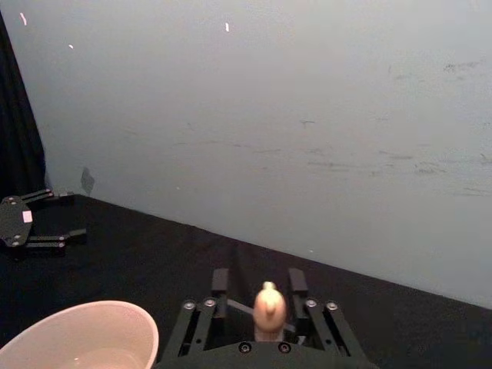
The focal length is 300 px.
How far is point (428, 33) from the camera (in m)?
0.329
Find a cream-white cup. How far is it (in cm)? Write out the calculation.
Position in the image: (76, 338)
Edge pixels: (18, 334), (157, 334)
Apparent size = 157 - 18 = 139 px
True size ~ 12.2 cm
Distance from the camera = focal length * true size / apparent size = 300 * 12.2 / 139 = 26.3 cm
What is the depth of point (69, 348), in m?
0.281
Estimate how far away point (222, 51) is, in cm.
47.3
